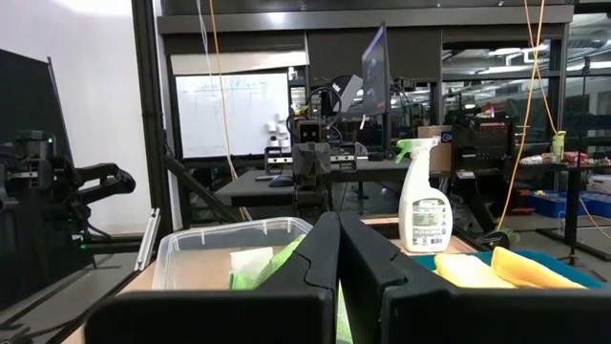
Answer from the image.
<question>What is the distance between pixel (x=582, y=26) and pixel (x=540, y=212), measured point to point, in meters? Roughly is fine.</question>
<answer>The distance from pixel (x=582, y=26) to pixel (x=540, y=212) is 2.11 m.</answer>
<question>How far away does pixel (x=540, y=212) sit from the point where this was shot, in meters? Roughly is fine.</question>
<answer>The z-distance from the camera to pixel (x=540, y=212) is 3.71 m.</answer>
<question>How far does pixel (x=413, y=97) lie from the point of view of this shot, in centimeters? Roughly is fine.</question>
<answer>Seen from the camera, pixel (x=413, y=97) lies at a depth of 339 cm.</answer>
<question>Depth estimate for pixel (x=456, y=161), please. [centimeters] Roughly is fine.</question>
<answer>In camera coordinates, pixel (x=456, y=161) has a depth of 239 cm.</answer>
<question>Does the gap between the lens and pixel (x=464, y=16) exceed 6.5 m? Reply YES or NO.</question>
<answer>NO</answer>
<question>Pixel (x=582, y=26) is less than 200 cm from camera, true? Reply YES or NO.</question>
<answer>NO</answer>
